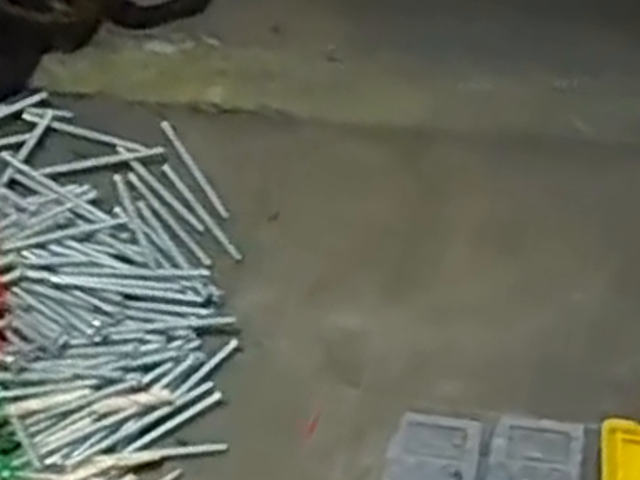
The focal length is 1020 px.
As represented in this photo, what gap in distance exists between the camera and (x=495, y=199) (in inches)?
17.12

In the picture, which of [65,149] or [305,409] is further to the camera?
[65,149]

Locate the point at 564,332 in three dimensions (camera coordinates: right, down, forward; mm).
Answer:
(96, 36, 396)

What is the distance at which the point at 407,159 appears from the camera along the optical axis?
17.93 inches

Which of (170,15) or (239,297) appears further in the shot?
(170,15)

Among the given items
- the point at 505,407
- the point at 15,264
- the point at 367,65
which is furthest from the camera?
the point at 367,65

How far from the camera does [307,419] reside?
396 millimetres

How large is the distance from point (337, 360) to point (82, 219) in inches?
5.03

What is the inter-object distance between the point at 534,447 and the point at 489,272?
7.5 centimetres

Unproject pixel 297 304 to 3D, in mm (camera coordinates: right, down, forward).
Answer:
(-9, 26, 423)

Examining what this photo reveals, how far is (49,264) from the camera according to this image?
0.432 meters

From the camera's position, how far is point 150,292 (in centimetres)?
42.6

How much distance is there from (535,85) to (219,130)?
14.9 cm

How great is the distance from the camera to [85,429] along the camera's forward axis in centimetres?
39.6

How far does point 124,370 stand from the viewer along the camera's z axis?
0.406m

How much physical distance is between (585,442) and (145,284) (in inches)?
7.37

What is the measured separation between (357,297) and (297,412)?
5.4cm

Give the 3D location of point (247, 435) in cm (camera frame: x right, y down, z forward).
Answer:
(-2.8, 7.5, 39.6)

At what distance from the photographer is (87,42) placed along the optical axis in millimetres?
524

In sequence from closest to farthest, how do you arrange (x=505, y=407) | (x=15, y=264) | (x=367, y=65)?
(x=505, y=407) < (x=15, y=264) < (x=367, y=65)

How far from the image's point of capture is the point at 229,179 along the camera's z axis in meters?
0.459

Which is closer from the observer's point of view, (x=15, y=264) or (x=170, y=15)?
(x=15, y=264)

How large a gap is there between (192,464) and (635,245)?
0.643ft
